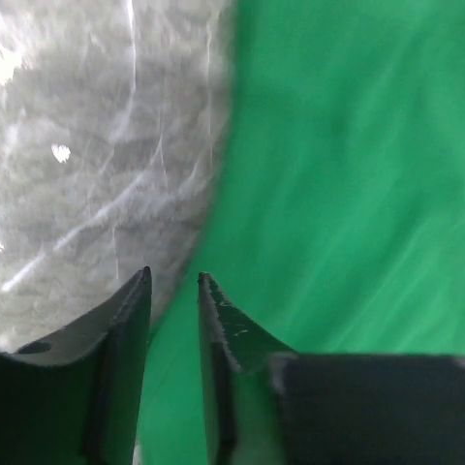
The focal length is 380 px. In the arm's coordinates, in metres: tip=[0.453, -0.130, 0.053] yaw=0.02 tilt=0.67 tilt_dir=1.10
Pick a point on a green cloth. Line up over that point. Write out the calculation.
Green cloth: pixel (353, 232)
Going straight down, the gripper lands at: (150, 250)
Offset right in the picture: about 0.090 m
Offset up in the picture: about 0.010 m
Picture right, in the arm's axes = (cos(yaw), sin(yaw)) = (cos(0.02), sin(0.02)) = (1.000, 0.020)
Picture up, in the arm's axes = (-sin(yaw), cos(yaw)) = (-0.020, 1.000)
Move = offset right * picture right + offset up * picture up = 0.090 * (1.000, 0.020) + 0.010 * (-0.020, 1.000) = (0.090, 0.012) m
New position = tip + move = (0.453, -0.130) + (0.090, 0.012) = (0.543, -0.118) m
Length of the move = sqrt(0.090^2 + 0.012^2) = 0.091 m
Lined up to begin with (within 0.02 m)? 0.091 >= 0.02, so no
